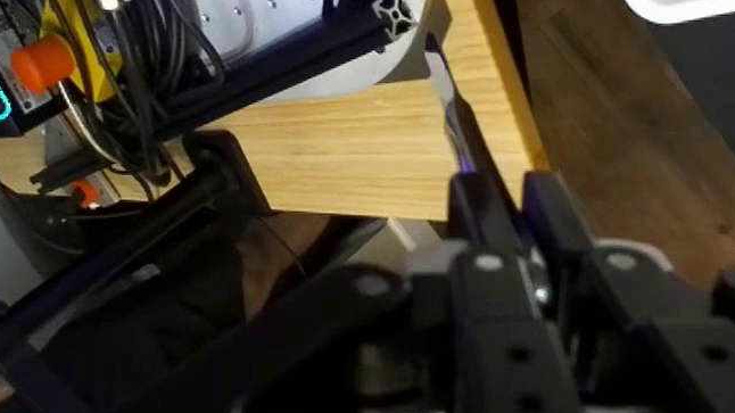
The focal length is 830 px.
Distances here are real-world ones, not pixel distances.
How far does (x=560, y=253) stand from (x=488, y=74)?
1.163 ft

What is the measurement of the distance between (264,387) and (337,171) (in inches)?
20.93

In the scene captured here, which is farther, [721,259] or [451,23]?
[721,259]

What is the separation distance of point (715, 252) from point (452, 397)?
1419 millimetres

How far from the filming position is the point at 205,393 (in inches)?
3.89

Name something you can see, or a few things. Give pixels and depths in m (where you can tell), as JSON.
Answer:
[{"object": "knife", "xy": [461, 125]}, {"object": "wooden tabletop", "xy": [337, 155], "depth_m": 0.616}]

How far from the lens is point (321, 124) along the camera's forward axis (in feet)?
2.00

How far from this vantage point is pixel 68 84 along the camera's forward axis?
70.1cm

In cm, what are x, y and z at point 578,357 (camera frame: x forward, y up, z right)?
(13.0, -2.3, 3.2)

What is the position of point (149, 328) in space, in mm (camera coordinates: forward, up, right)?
(1216, -175, -315)

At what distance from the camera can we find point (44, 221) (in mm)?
1051

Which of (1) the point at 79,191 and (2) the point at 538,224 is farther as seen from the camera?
(1) the point at 79,191

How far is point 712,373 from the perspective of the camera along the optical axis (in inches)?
3.75

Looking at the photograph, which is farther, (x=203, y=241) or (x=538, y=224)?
(x=203, y=241)

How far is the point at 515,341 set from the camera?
0.10 m

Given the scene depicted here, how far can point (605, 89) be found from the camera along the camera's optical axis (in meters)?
1.38

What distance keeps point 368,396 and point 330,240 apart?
1.59 m

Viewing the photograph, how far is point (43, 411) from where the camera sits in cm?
59.2
